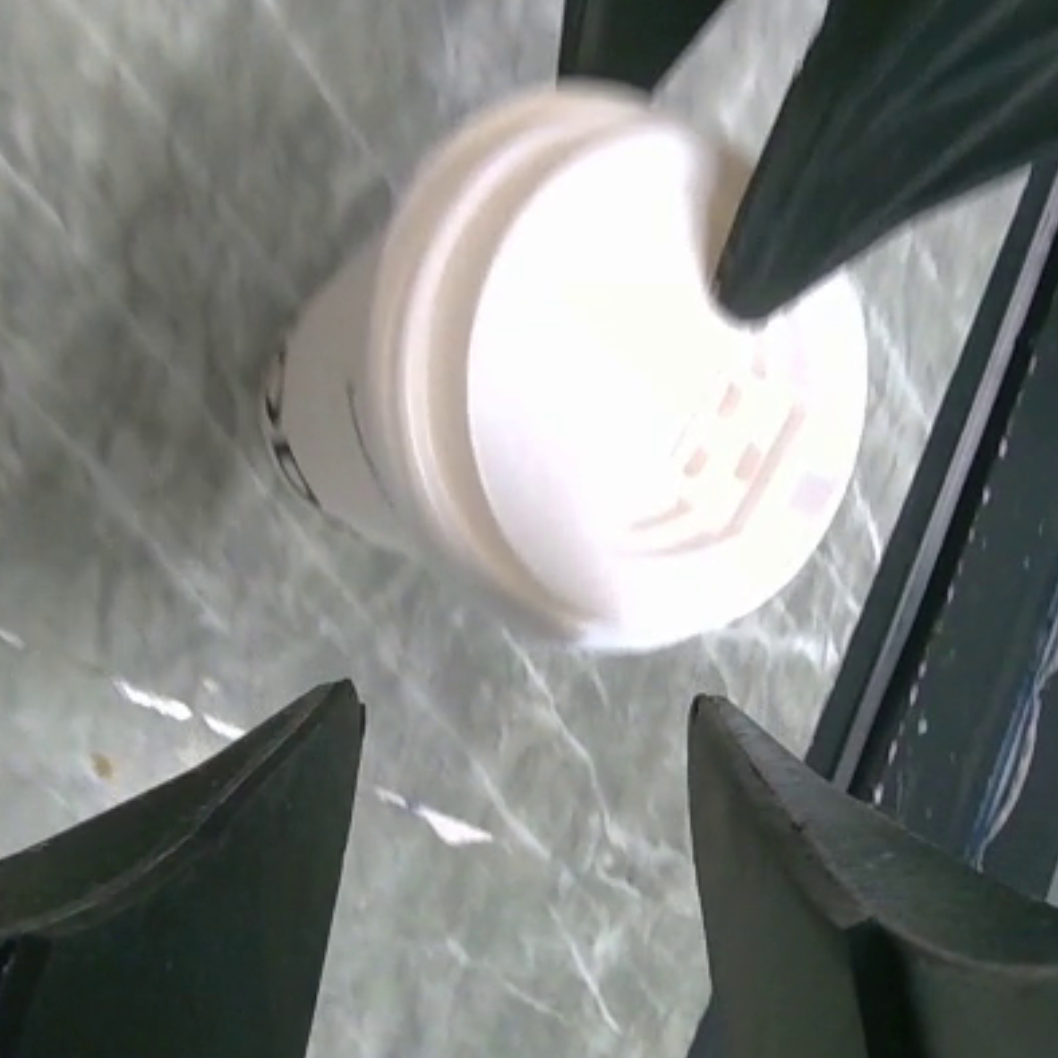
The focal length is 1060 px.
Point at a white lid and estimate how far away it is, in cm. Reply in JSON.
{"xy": [664, 449], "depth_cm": 16.4}
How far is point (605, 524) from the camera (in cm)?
16.0
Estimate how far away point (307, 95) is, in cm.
25.5
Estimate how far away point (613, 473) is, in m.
0.160
